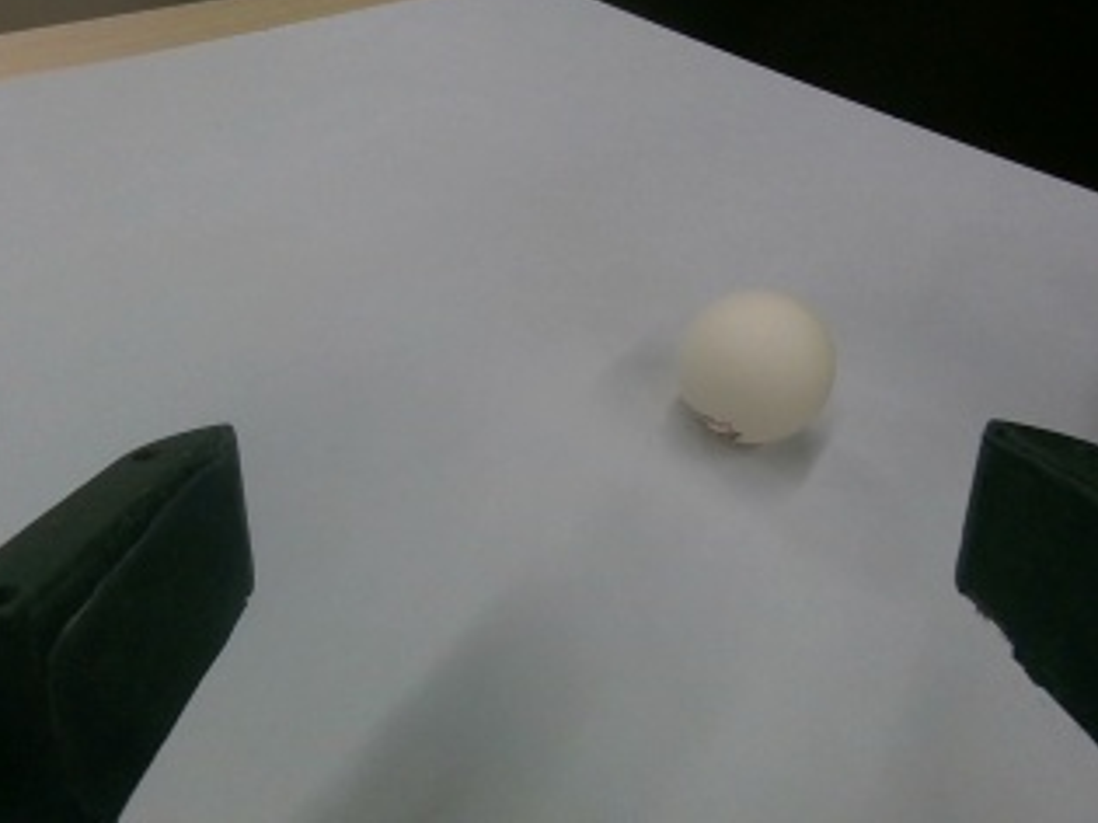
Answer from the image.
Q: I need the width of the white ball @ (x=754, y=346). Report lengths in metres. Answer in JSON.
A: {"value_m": 0.037}
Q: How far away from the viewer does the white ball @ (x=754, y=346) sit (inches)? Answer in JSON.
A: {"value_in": 7.2}
